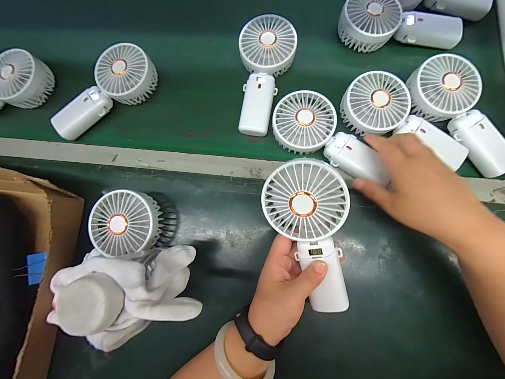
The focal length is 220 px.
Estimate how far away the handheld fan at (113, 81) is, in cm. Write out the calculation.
Edges: (52, 125), (150, 58)
Real span ≈ 19.6 cm
Span in the image = √((150 - 52)² + (125 - 58)²) = 119 px
Distance = focal length × real span / span in the image = 220 × 19.6 / 119 = 36.2 cm
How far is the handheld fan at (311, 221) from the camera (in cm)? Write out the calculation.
Edges: (315, 159), (315, 311)
Real span ≈ 16.8 cm
Span in the image = 311 - 159 = 152 px
Distance = focal length × real span / span in the image = 220 × 16.8 / 152 = 24.3 cm
